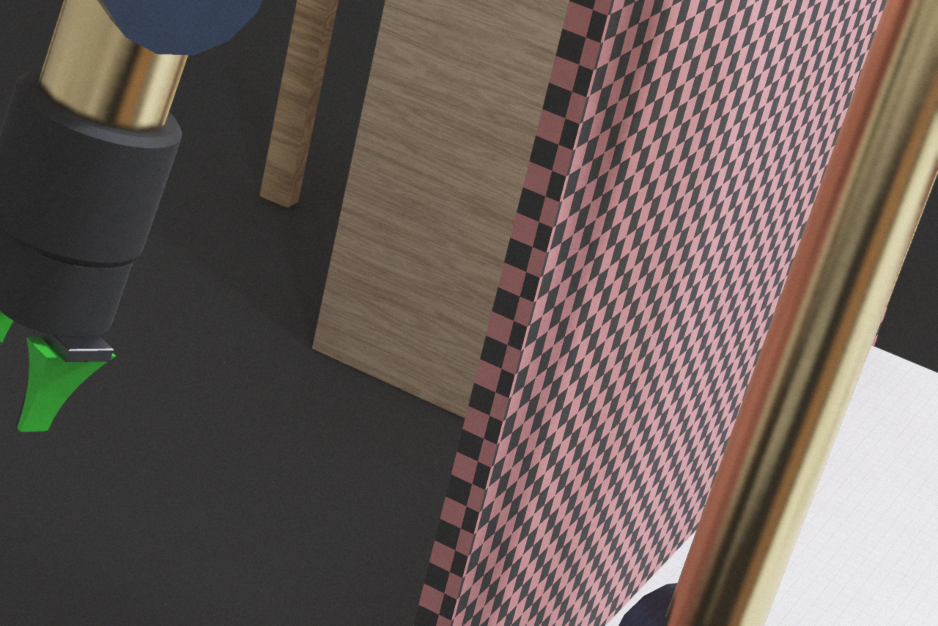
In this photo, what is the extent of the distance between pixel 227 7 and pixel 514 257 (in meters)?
0.28

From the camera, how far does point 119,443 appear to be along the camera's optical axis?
280.4 centimetres

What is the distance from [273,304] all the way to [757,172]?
1904mm

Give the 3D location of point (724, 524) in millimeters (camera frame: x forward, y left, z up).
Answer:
(1171, -133, -110)

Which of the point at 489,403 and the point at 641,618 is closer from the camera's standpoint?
the point at 489,403

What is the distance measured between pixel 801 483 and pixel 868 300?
0.11m

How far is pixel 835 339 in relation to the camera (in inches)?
43.92

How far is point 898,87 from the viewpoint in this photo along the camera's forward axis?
3.487 ft

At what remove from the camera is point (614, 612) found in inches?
58.82

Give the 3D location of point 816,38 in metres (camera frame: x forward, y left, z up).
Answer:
(1.377, -0.213, 0.168)

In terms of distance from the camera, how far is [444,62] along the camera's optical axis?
2882mm

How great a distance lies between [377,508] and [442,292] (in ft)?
1.12

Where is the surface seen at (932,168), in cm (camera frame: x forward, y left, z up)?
(108.5, -22.4, 6.9)

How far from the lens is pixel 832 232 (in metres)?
1.10

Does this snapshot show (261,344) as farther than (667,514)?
Yes

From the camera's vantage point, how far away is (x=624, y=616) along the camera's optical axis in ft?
4.06

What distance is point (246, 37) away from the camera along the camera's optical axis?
13.564 ft

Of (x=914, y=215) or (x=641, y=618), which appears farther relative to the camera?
(x=641, y=618)

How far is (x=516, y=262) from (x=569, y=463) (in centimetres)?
20.5

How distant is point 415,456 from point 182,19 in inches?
83.13

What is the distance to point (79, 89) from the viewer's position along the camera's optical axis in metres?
0.86

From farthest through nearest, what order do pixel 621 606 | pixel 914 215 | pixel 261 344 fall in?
pixel 261 344
pixel 621 606
pixel 914 215

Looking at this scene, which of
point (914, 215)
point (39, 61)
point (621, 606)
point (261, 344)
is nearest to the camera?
point (914, 215)
